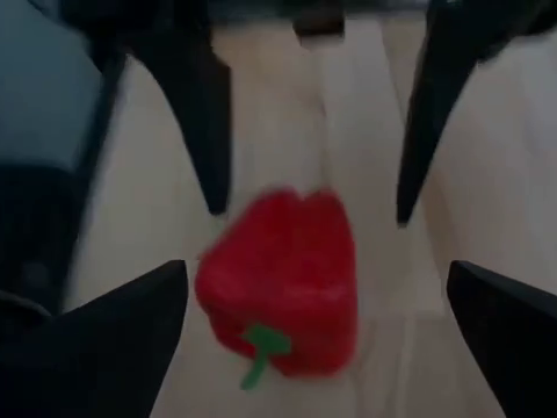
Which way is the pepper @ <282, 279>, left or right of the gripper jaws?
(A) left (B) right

A

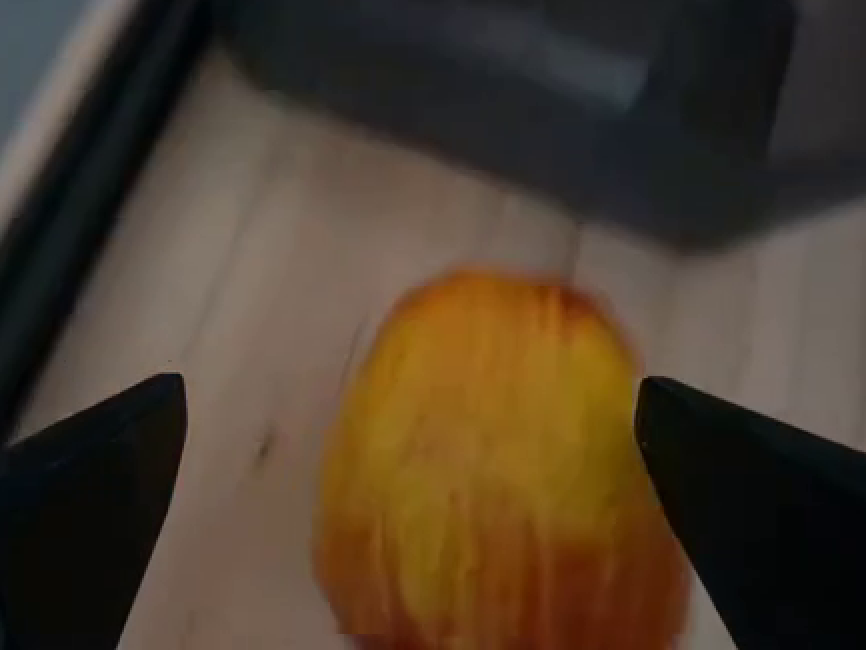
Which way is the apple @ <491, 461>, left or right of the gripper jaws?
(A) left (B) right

B

